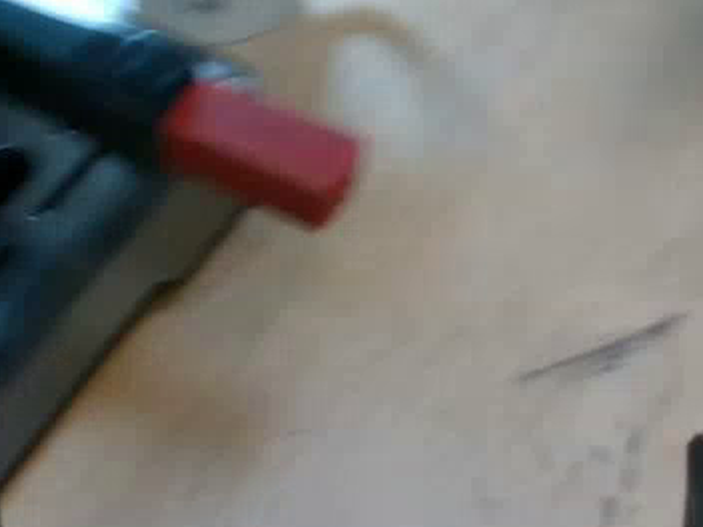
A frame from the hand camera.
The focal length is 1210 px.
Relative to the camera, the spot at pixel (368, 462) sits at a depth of 16 inches.
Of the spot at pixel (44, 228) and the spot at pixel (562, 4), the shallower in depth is the spot at pixel (44, 228).
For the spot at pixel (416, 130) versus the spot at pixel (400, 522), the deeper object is the spot at pixel (416, 130).
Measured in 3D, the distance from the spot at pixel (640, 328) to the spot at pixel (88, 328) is 8 inches.
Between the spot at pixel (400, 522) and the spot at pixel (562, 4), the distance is 11 inches.
